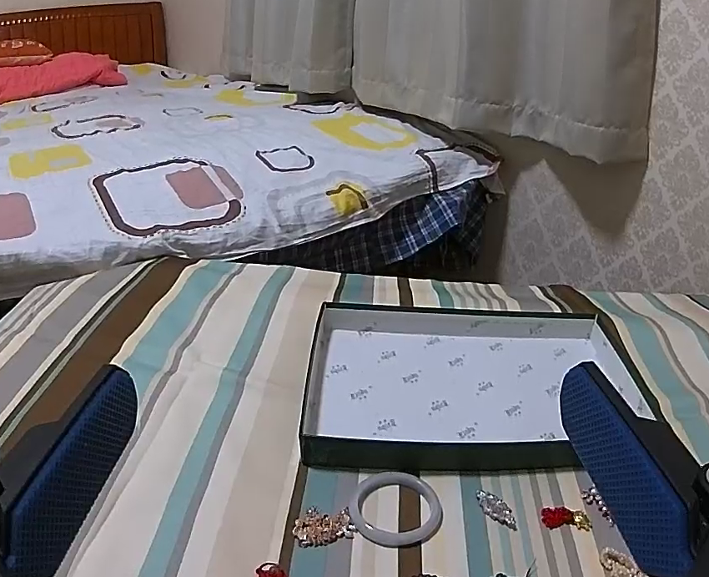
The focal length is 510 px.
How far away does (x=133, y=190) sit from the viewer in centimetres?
83.6

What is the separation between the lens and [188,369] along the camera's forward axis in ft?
1.642

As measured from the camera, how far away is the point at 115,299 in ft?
1.989

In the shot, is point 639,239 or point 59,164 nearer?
point 59,164

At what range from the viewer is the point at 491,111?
1.120m

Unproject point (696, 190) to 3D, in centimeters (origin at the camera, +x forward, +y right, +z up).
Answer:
(89.2, 71.8, 18.2)

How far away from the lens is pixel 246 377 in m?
0.499

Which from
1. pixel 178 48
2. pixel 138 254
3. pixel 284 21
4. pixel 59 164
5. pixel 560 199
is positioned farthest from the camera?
pixel 178 48

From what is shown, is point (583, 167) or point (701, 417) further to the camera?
point (583, 167)

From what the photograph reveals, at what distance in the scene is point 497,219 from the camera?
1309 mm

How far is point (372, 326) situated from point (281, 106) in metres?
1.136

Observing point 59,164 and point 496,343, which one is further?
point 59,164

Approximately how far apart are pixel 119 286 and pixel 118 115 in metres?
0.931

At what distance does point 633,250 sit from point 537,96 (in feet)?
1.372

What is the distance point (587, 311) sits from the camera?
64.6 cm

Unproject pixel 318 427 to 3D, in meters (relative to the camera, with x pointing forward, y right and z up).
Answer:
(0.447, -0.032, -0.125)

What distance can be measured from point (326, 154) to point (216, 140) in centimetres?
26.2

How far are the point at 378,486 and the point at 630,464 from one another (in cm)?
33.4

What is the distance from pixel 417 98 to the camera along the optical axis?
1261mm

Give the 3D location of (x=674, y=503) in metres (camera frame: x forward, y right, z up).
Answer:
(0.068, 0.053, -0.038)

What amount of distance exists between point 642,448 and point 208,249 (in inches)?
31.05

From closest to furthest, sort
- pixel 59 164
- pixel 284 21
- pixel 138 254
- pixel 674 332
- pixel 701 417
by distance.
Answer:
pixel 701 417
pixel 674 332
pixel 138 254
pixel 59 164
pixel 284 21

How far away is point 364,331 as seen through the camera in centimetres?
58.5
